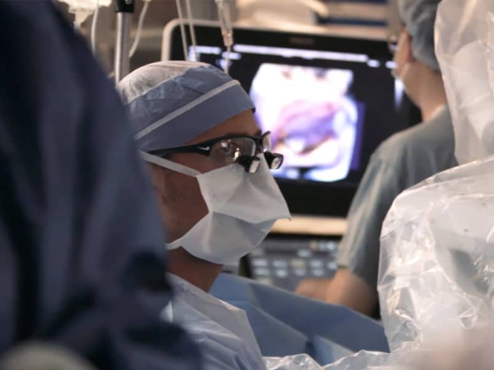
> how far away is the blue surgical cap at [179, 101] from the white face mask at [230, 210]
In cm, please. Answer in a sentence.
I'd say 16 centimeters.
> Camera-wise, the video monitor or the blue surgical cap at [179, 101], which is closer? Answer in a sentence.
The blue surgical cap is nearer.
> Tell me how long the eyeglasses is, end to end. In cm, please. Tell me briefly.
Around 18 centimeters long.
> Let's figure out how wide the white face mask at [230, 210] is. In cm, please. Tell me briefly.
roughly 17 centimeters
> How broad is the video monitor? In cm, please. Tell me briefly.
Close to 50 centimeters.
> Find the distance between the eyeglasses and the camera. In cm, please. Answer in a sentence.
That's 190 centimeters.
